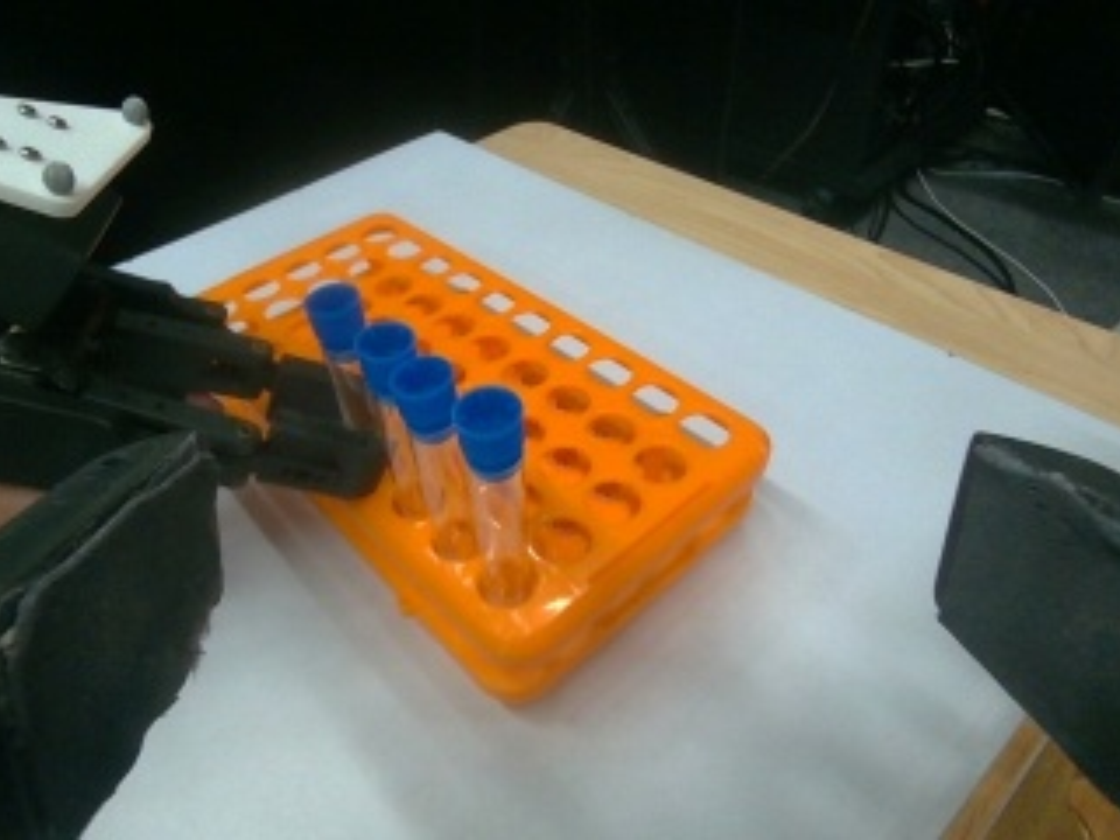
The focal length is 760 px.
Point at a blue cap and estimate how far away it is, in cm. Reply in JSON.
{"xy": [488, 411], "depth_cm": 17.4}
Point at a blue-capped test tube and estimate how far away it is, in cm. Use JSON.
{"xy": [425, 393], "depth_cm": 18.4}
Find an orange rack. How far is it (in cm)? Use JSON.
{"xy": [645, 460], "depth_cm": 26.0}
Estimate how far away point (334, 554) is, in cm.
29.7
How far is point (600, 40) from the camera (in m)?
1.474
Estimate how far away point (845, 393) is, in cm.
33.9
